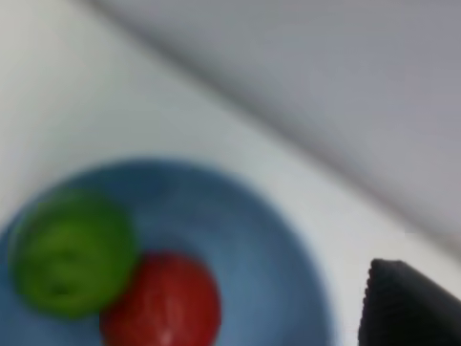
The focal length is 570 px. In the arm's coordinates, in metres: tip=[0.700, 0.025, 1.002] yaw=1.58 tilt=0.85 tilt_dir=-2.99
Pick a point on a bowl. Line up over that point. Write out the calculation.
Bowl: at (265, 253)
Spot straight below the gripper: below the image
Offset right in the image ≈ 0.025 m
Offset up in the image ≈ 0.075 m
Image right, in the arm's axes = (cos(yaw), sin(yaw)) = (cos(1.58), sin(1.58)) = (-0.009, 1.000)
Image up, in the arm's axes = (-sin(yaw), cos(yaw)) = (-1.000, -0.009)
Move = offset right · image right + offset up · image up = 0.025 · (-0.009, 1.000) + 0.075 · (-1.000, -0.009) = (-0.075, 0.024) m
New position = tip + move = (0.700, 0.025) + (-0.075, 0.024) = (0.625, 0.049) m
Distance to move = √((-0.075)² + 0.024²) = 0.079 m
Lined up already (within 0.02 m)? 0.079 ≥ 0.02, so no
